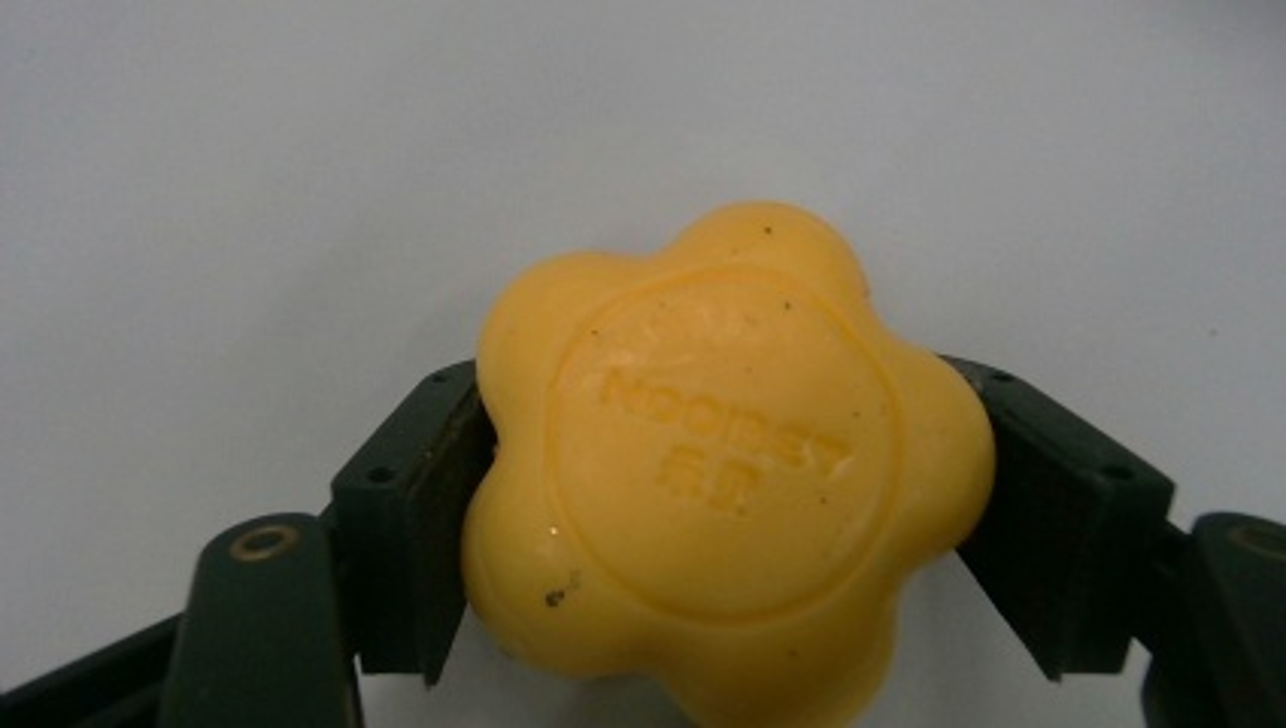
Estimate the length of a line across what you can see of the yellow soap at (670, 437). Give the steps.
Actual size ≈ 5.2 cm
Edges: (480, 368), (956, 541)
Apparent size = √((956 - 480)² + (541 - 368)²) = 506 px
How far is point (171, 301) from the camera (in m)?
0.115
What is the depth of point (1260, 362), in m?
0.108
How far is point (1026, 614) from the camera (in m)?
0.073
